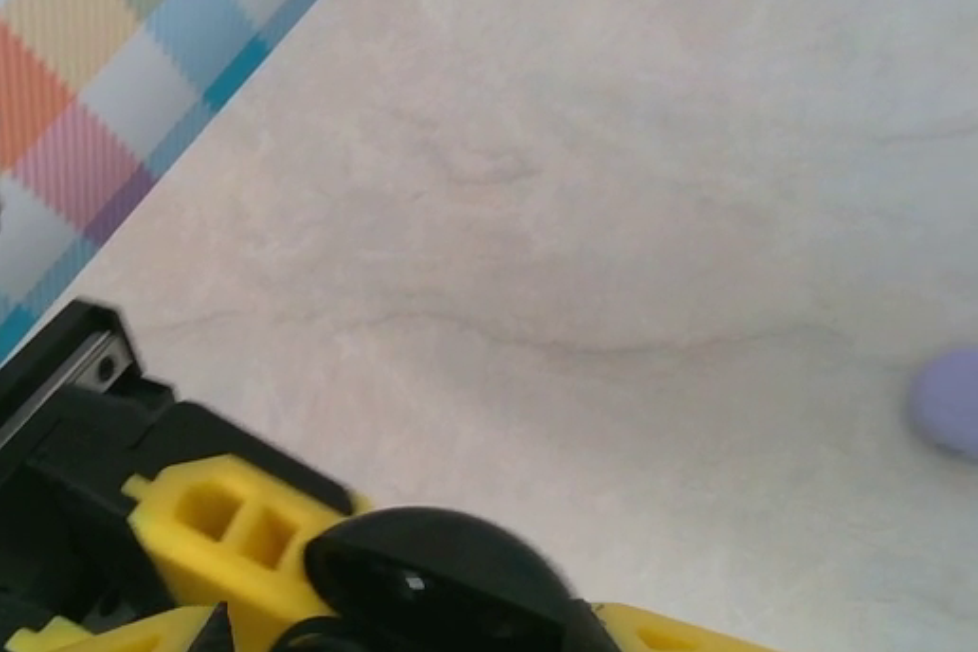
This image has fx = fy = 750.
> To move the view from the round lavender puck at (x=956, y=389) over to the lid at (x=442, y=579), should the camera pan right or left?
left
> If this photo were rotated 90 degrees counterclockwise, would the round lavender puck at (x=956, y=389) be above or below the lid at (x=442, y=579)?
above
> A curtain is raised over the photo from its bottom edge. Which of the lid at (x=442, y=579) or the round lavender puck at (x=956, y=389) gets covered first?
the lid
